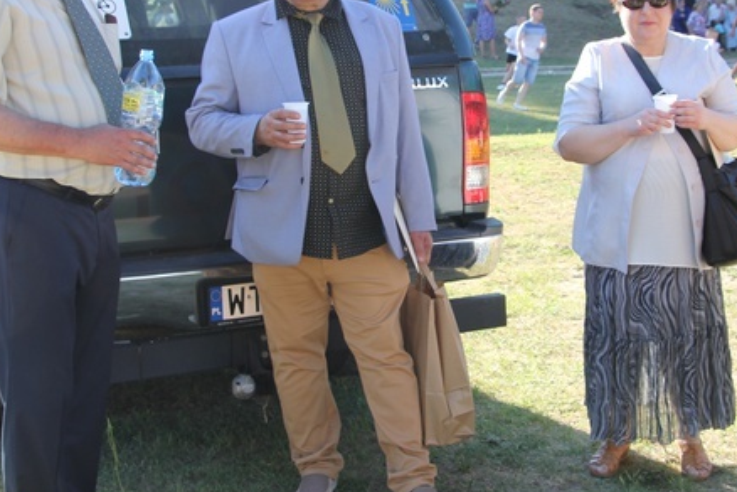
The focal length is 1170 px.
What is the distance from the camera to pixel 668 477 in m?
4.24

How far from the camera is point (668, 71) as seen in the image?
403 centimetres

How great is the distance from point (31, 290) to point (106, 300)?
0.99 ft

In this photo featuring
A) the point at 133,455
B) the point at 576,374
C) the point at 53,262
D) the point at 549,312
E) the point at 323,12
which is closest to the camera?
the point at 53,262

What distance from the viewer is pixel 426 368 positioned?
12.9 feet

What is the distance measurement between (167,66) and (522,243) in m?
4.29

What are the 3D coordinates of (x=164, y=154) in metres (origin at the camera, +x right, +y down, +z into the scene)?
(-0.69, -0.31, 3.97)

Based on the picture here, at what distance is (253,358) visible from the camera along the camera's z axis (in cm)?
413

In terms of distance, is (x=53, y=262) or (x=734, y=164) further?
(x=734, y=164)

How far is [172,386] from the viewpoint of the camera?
5.47 metres

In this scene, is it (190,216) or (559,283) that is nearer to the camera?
(190,216)

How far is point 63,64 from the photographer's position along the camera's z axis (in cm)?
320

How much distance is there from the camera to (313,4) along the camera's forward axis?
12.2 feet

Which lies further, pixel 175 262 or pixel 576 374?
pixel 576 374

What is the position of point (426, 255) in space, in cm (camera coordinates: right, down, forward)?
(19, 3, 389)

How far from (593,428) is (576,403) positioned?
2.69 feet

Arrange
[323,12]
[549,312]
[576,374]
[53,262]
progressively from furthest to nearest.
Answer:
[549,312], [576,374], [323,12], [53,262]

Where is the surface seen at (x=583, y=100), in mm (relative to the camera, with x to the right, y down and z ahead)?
(763, -517, 4113)

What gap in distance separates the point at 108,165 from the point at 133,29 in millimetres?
1071

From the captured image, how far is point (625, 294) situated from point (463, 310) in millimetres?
642

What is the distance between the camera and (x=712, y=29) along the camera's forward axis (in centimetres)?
2887

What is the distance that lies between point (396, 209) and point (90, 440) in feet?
3.88

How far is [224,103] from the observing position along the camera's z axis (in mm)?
3774
